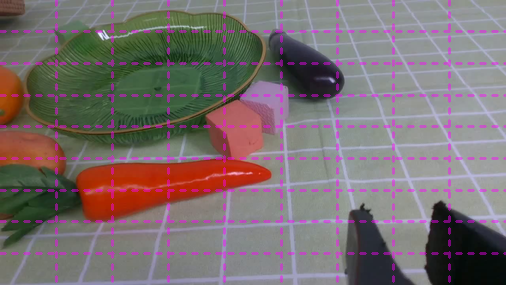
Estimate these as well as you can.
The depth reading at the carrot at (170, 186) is 27 cm.
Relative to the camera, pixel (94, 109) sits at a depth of 39 cm.
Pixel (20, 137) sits 28 cm from the camera.
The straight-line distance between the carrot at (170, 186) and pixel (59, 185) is 8 cm.
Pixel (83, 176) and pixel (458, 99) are 35 cm apart.
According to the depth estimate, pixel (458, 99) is 36 cm from the camera.
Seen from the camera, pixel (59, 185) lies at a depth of 26 cm.
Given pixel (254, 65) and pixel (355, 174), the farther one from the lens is pixel (254, 65).
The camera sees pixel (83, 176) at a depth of 26 cm.
